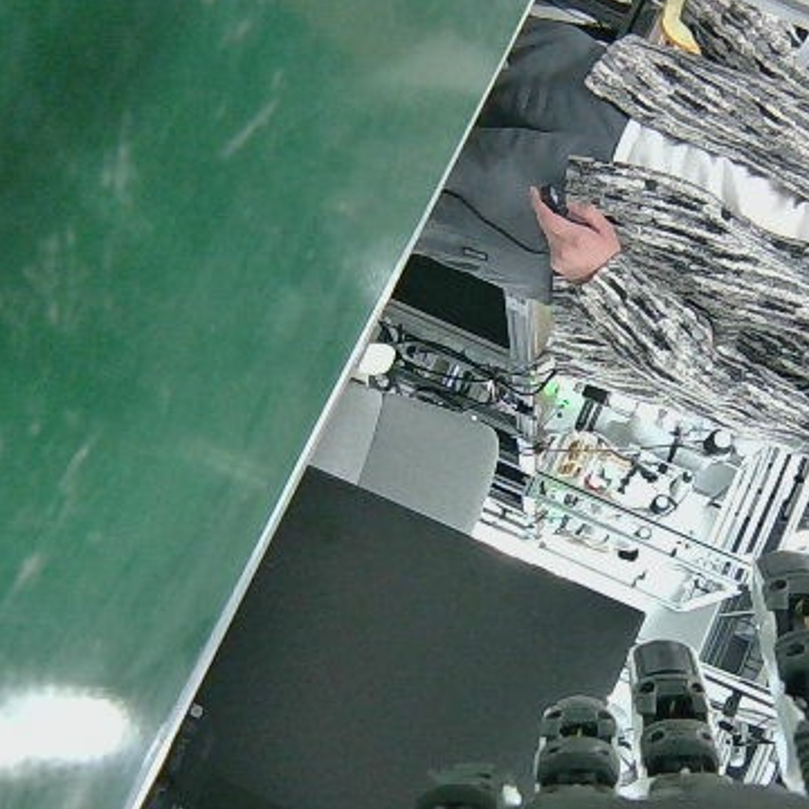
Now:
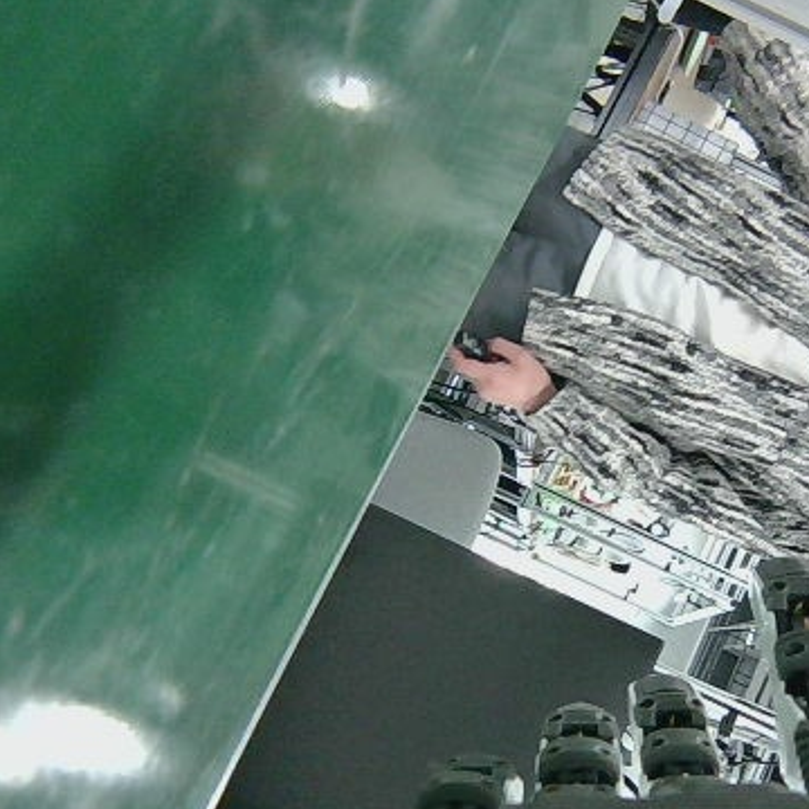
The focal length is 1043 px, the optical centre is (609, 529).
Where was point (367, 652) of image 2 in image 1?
[348, 631]
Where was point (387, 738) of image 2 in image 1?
[370, 715]
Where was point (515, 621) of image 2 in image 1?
[494, 596]
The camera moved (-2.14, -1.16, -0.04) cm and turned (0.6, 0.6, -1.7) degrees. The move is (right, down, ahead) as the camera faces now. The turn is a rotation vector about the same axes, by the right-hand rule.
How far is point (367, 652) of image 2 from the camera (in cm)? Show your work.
Same point in image 1: (348, 631)
Lens distortion: small
Without the rotation = (348, 631) rotated by (-0.6, -0.6, 1.7) degrees = (333, 634)
Shift in x = 333 − 367 = -34 px
Pixels from centre = 333 − 609 = -276 px
Depth = (focal length × move right − pixels from centre × move ahead) ÷ shift = (1043 × (-2.14) − (-276) × (-0.04)) ÷ (-34) = (-2232.02 − 11.04) ÷ (-34) = -2243.06 ÷ (-34) = 66.0 cm
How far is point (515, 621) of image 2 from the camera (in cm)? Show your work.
Same point in image 1: (494, 596)
Lens distortion: small
Without the rotation = (494, 596) rotated by (-0.6, -0.6, 1.7) degrees = (481, 603)
Shift in x = 481 − 515 = -34 px
Pixels from centre = 481 − 609 = -128 px
Depth = (focal length × move right − pixels from centre × move ahead) ÷ shift = (1043 × (-2.14) − (-128) × (-0.04)) ÷ (-34) = (-2232.02 − 5.12) ÷ (-34) = -2237.14 ÷ (-34) = 65.8 cm
